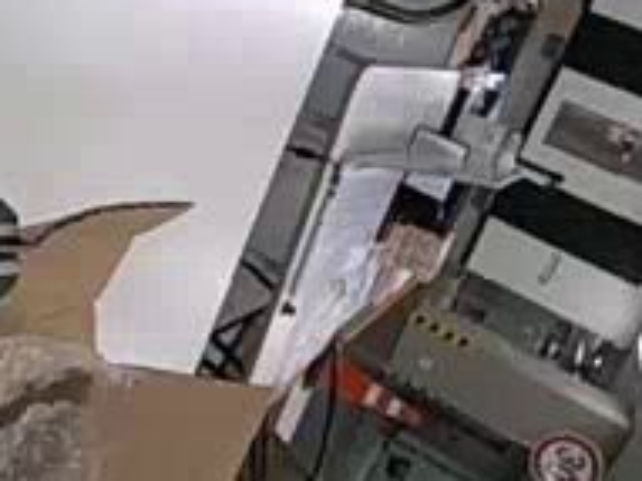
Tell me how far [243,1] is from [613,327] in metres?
10.15

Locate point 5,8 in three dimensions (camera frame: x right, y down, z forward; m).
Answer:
(-0.123, -0.090, 0.281)

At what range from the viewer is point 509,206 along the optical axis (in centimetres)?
988.9

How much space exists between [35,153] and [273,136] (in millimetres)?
240

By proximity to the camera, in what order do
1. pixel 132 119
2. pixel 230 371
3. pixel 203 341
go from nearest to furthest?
pixel 132 119 < pixel 203 341 < pixel 230 371

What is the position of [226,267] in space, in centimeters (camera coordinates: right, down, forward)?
(-7.6, 2.2, 58.1)

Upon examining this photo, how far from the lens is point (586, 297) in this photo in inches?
382.97

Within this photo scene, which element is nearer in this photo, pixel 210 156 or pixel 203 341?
pixel 210 156

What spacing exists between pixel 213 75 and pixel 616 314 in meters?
10.11

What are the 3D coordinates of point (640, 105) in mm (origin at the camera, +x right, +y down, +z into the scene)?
(3973, -1677, 9122)

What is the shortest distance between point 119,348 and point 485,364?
26.619ft

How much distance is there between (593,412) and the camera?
7942 millimetres

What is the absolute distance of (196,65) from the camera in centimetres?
41.6

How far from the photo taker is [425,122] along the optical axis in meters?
1.45

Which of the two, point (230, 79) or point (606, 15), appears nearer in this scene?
point (230, 79)

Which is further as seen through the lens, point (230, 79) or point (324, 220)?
point (324, 220)

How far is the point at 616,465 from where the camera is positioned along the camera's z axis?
743.2 centimetres

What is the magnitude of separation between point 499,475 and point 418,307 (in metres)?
3.45

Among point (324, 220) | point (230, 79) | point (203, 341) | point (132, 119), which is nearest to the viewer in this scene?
point (132, 119)

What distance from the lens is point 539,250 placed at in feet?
32.21

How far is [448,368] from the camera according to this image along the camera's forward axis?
8381mm

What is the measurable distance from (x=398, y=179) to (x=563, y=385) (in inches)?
290.98

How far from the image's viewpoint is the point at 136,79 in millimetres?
374
